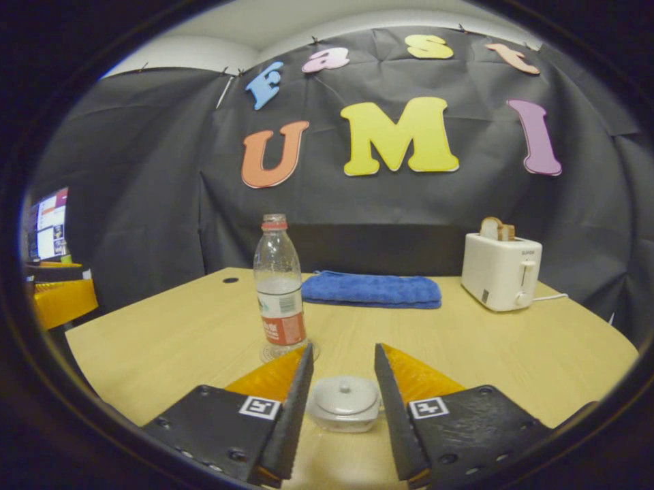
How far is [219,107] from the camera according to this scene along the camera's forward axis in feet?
3.090

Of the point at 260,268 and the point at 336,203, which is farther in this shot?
the point at 336,203

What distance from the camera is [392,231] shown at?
24.65 inches

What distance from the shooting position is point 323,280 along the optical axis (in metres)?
0.602

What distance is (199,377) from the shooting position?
8.43 inches

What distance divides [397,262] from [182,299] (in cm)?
66.0

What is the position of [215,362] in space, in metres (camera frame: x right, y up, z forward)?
(-0.178, -0.202, 0.258)

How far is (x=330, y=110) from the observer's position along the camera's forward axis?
683mm

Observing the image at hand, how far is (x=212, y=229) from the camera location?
3.112 feet

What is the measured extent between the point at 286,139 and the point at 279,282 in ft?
2.457

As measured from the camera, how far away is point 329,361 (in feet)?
0.910

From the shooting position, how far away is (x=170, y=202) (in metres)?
0.842

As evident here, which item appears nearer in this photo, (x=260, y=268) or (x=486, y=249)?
(x=260, y=268)

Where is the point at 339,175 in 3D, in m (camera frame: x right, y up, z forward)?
(0.038, 0.260, 0.688)

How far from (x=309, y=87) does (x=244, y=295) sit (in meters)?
0.960

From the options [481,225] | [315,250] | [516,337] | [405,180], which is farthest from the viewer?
[315,250]

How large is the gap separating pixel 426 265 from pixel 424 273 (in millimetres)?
31

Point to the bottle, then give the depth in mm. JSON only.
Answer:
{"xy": [278, 289], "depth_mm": 249}
